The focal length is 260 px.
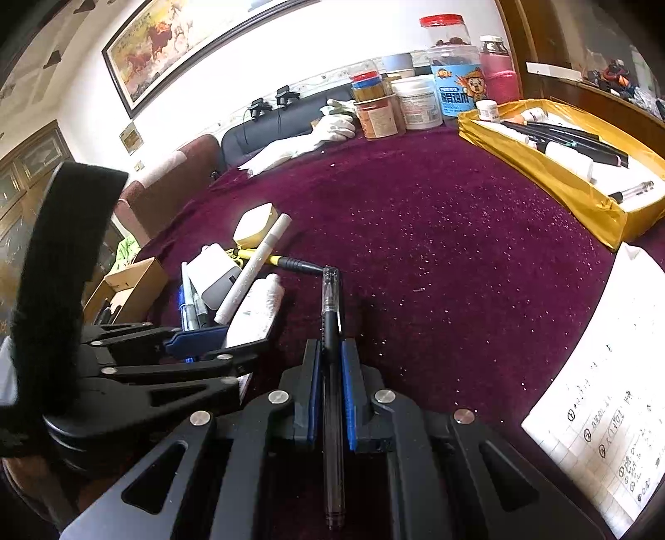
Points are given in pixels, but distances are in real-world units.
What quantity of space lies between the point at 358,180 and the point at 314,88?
61.11 inches

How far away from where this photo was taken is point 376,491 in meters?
0.086

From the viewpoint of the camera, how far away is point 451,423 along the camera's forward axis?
0.062 metres

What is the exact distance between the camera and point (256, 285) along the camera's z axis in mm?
192

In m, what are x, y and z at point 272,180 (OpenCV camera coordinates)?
(-0.110, -0.184, 0.445)

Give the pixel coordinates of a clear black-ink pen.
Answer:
(331, 332)

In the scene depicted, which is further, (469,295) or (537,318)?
(469,295)

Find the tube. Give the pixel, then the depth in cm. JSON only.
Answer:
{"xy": [258, 307], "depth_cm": 17.7}

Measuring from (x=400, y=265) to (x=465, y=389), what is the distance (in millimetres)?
104

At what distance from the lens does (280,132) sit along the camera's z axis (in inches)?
54.30

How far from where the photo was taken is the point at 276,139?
1406 millimetres

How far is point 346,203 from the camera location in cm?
28.0

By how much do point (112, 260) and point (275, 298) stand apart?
3498 mm

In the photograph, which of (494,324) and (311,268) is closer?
(494,324)

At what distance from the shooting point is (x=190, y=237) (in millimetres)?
396

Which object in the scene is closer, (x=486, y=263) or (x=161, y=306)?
(x=486, y=263)

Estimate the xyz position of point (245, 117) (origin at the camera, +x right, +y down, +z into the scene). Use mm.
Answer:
(-629, -1174, 1511)

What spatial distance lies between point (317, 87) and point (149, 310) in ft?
5.617

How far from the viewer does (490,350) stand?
4.57 inches
